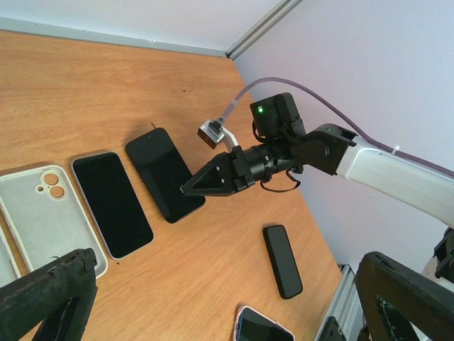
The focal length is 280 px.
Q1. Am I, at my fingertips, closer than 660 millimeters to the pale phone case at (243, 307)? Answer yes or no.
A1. Yes

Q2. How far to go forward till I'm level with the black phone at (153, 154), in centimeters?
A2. 35

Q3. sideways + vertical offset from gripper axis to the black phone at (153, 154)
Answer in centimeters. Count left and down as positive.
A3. (13, 11)

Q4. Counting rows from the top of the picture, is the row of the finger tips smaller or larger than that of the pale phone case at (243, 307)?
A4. Smaller

